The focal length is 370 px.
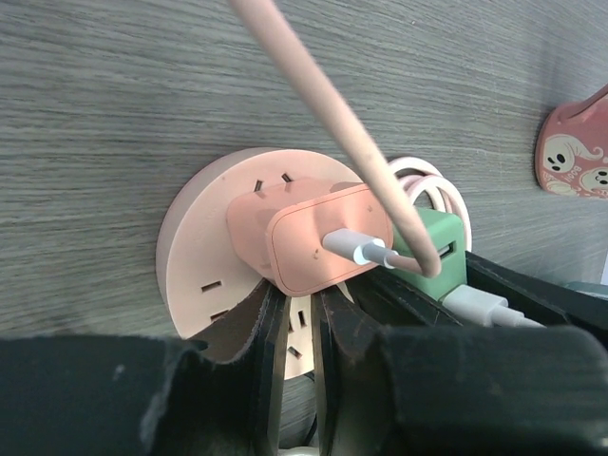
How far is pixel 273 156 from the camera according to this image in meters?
0.140

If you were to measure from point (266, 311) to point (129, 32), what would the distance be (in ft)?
0.368

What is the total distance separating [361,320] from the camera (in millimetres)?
91

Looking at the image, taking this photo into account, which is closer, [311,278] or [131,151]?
[311,278]

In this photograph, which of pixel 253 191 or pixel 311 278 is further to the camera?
pixel 253 191

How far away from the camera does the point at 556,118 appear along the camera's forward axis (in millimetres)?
322

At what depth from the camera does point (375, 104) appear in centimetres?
21.1

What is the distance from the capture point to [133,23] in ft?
0.437

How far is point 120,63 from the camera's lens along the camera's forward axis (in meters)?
0.133

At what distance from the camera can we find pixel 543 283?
4.96 inches

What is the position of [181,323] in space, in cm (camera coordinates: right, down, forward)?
(-4.6, 3.5, 13.8)

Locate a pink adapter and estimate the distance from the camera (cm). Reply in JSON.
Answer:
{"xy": [318, 237], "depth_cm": 10.8}

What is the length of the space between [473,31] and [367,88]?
10.8 centimetres

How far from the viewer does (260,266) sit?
11.6 centimetres

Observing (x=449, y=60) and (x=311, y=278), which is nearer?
(x=311, y=278)

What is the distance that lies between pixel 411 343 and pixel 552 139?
1.189ft

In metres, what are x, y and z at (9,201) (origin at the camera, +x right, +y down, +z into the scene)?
(-0.098, -0.009, 0.122)

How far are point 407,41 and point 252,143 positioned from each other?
0.118m
